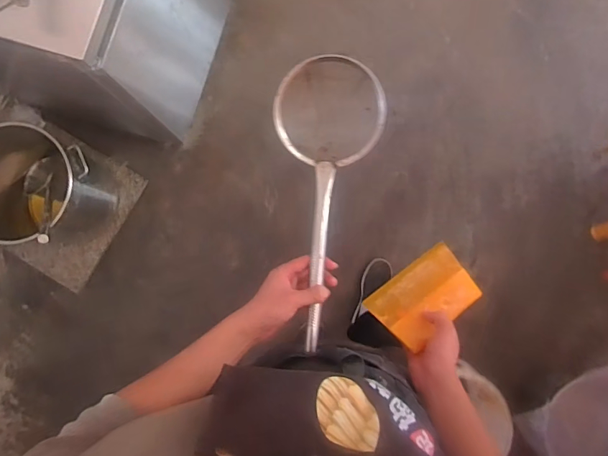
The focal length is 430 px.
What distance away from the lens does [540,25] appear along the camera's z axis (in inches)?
63.88

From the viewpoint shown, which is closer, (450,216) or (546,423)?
(546,423)

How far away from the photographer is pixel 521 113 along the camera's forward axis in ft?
5.302

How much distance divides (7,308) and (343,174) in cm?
141.7

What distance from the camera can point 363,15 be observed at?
1739mm

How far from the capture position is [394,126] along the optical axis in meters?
1.651

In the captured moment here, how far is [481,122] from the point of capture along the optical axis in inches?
64.96

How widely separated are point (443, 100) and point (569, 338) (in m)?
0.997

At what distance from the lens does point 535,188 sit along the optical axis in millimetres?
1591

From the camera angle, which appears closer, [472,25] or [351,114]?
[351,114]

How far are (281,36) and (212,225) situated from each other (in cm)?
80.6

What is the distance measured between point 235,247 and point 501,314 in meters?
1.035

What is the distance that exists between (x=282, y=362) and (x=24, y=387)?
158.8 centimetres

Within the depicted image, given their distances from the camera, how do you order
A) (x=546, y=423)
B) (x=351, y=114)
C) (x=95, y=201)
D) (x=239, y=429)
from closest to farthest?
(x=239, y=429) < (x=351, y=114) < (x=546, y=423) < (x=95, y=201)

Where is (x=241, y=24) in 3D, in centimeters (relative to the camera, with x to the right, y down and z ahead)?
(-24.6, -79.4, 169.4)

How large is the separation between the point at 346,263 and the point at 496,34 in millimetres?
1056

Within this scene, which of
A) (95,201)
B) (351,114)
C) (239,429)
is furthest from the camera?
(95,201)

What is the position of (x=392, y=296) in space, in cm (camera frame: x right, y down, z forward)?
(14.8, 11.5, 72.3)

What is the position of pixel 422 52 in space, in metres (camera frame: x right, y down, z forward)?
(0.469, -0.690, 1.707)

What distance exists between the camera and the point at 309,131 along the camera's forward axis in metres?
0.668

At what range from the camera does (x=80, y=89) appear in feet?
5.358

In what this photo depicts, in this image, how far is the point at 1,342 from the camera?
5.634ft
